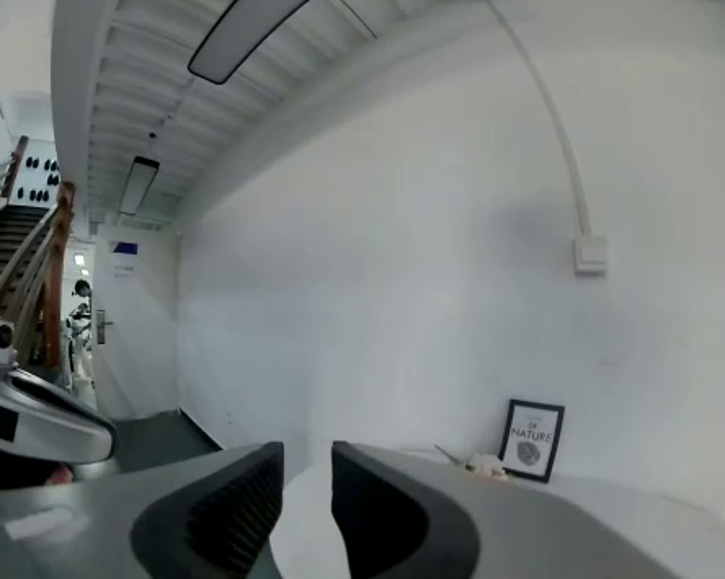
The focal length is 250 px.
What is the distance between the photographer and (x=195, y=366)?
181.6cm

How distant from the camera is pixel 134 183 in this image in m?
1.509

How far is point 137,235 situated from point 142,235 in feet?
0.175

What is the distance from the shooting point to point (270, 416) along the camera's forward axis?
1176 mm

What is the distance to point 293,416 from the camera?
1080mm

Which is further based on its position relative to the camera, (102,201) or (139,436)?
(102,201)

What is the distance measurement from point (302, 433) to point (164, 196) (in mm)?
3188

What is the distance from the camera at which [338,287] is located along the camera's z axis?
1016 millimetres

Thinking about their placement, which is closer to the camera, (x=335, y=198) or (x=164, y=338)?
(x=335, y=198)

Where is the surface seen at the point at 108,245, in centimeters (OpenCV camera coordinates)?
(-249.1, -54.2, 168.4)

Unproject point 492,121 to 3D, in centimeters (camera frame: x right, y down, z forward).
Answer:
(45.1, -55.9, 74.6)

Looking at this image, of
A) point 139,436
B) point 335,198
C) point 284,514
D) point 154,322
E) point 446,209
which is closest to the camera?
point 284,514

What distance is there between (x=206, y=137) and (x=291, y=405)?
215.1cm

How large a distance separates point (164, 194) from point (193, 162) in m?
0.920

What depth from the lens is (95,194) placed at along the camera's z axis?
188.1 centimetres

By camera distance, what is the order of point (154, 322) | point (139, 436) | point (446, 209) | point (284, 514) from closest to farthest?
point (284, 514)
point (446, 209)
point (139, 436)
point (154, 322)

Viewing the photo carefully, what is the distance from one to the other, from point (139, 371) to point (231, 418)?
4.787 feet

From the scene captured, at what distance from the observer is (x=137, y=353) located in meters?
1.831

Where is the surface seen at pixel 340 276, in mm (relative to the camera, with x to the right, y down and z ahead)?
(-89, -55, 1021)

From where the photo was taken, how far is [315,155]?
3.845 feet

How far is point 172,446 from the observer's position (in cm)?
143.9

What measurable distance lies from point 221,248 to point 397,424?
1.654 meters

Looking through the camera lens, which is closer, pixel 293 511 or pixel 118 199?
pixel 293 511
